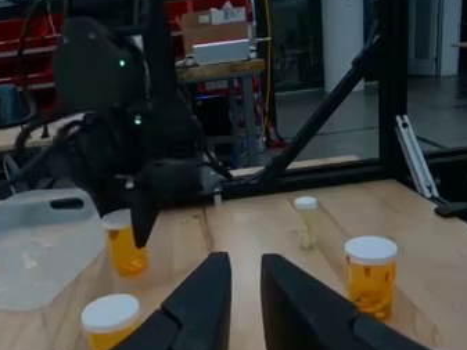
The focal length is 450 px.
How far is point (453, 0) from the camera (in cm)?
511.9
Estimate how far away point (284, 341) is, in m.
0.084
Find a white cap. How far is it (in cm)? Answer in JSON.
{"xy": [111, 313], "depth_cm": 34.7}
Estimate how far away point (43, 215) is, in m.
0.674
